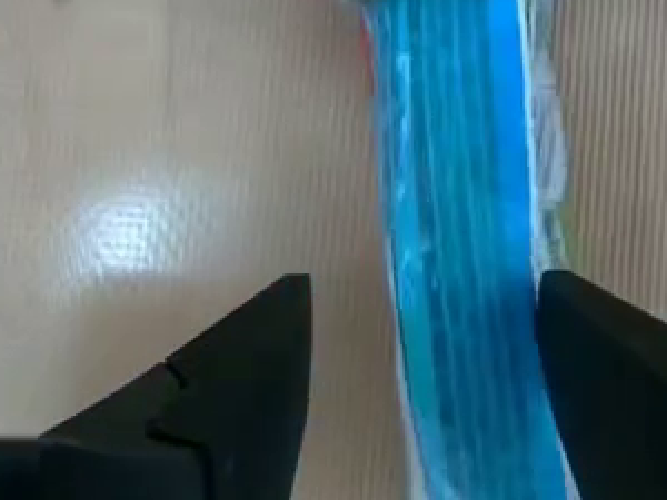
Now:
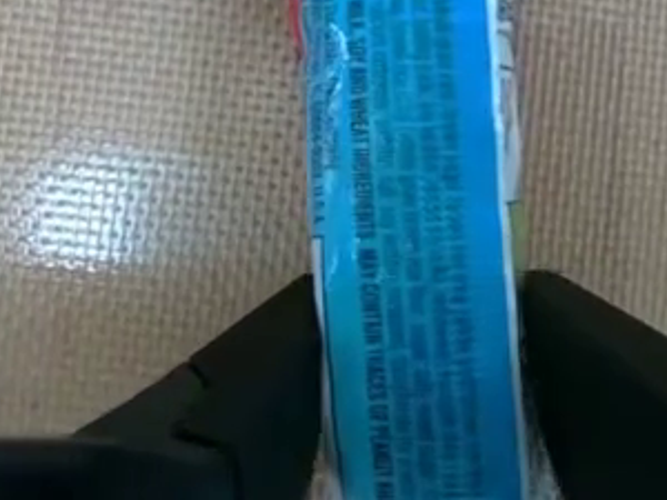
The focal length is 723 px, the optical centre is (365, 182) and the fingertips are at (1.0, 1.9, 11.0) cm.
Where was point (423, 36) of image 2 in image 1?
[469, 71]
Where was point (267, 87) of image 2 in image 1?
[342, 115]
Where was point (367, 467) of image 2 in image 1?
[439, 438]
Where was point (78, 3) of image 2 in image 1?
[186, 47]
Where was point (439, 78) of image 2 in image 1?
[482, 106]
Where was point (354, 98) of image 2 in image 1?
[416, 123]
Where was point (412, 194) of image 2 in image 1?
[463, 202]
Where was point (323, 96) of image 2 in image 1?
[391, 120]
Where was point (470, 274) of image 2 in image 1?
[511, 273]
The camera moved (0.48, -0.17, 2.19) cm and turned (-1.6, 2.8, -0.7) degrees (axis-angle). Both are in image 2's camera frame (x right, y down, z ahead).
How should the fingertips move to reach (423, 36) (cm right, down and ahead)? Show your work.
Match in image 1: (469, 71)
Lens distortion: small
With the camera's turn undone = (469, 71) rotated by (1.6, -2.8, 0.7) degrees = (435, 52)
Shift in y = 52 - 36 = 16 px
Pixels from centre = 52 - 182 = -130 px
Depth = (focal length * move down - pixels from centre * move ahead) / shift = (723 * (-0.17) - (-130) * 2.19) / 16 = (-122.91 - (-284.7)) / 16 = 161.79 / 16 = 10.1 cm
Right of the camera = (x - centre x) * depth / focal length = (423 - 365) * 10.1 / 723 = 0.8 cm
Down from the camera = (y - centre y) * depth / focal length = (36 - 182) * 10.1 / 723 = -2.0 cm
From the fingertips = (right, down, depth) - fingertips = (0.8, -2.0, 10.1) - (1.0, 1.9, 11.0) = (-0.2, -3.9, -0.9) cm
Between the fingers? no
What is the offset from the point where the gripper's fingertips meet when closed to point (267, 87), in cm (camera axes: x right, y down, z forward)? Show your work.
Match in image 1: (342, 115)
Lens distortion: small
With the camera's turn undone = (342, 115) rotated by (1.6, -2.8, 0.7) degrees = (307, 94)
Shift in x = 307 - 267 = 40 px
Pixels from centre = 307 - 365 = -58 px
Depth = (focal length * move right - pixels from centre * move ahead) / shift = (723 * 0.48 - (-58) * 2.19) / 40 = (347.04 - (-127.02)) / 40 = 474.06 / 40 = 11.9 cm
Right of the camera = (x - centre x) * depth / focal length = (267 - 365) * 11.9 / 723 = -1.6 cm
Down from the camera = (y - centre y) * depth / focal length = (87 - 182) * 11.9 / 723 = -1.6 cm
From the fingertips = (right, down, depth) - fingertips = (-1.6, -1.6, 11.9) - (1.0, 1.9, 11.0) = (-2.6, -3.5, 0.9) cm
Between the fingers? no
